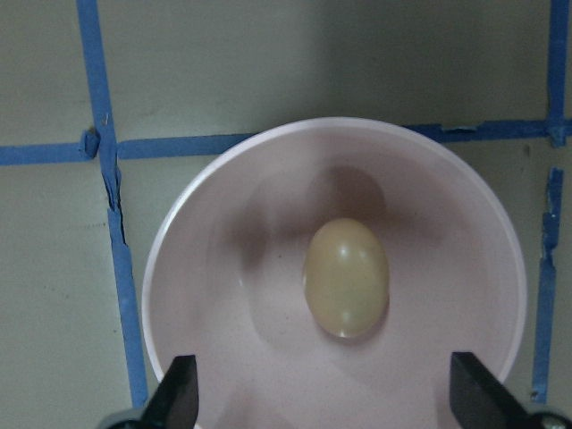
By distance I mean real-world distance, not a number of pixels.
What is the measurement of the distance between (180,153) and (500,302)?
0.165m

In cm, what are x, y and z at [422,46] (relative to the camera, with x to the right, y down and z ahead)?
(6.6, -8.4, 20.7)

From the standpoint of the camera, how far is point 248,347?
0.216 metres

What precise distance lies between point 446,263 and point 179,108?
15.2cm

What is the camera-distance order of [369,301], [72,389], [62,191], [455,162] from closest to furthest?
[455,162]
[369,301]
[62,191]
[72,389]

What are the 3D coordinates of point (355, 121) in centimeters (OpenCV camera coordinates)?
(2.4, -3.3, 14.9)

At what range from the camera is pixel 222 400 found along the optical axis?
0.608ft

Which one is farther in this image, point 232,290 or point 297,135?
point 232,290

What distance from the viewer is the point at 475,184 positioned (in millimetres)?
152

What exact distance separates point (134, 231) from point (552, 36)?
0.783 ft

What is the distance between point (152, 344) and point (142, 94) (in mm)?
122

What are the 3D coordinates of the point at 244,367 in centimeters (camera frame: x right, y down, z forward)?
(-2.3, 7.7, 20.8)

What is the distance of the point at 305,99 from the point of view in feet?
0.691

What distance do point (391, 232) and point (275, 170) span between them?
2.69 inches

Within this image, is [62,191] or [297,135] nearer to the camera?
[297,135]

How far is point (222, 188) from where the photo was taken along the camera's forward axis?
0.178 meters

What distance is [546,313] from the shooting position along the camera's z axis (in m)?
0.238

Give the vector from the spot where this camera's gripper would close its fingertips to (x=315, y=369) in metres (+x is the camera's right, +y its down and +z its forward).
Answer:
(0.002, 0.024, 0.059)

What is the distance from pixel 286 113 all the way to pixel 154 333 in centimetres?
12.2

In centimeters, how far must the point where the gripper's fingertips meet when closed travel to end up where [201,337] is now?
6.3

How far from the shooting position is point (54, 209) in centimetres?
21.7

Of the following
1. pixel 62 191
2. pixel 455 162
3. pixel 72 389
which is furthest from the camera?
pixel 72 389

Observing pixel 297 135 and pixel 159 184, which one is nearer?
pixel 297 135

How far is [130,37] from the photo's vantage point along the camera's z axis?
202mm

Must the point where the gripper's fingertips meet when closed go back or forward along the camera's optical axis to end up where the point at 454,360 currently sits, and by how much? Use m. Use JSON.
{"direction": "back", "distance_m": 0.019}

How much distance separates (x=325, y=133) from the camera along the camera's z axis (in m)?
0.163

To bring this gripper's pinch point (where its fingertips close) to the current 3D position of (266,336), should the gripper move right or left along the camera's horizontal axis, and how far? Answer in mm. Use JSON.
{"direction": "left", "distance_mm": 24}
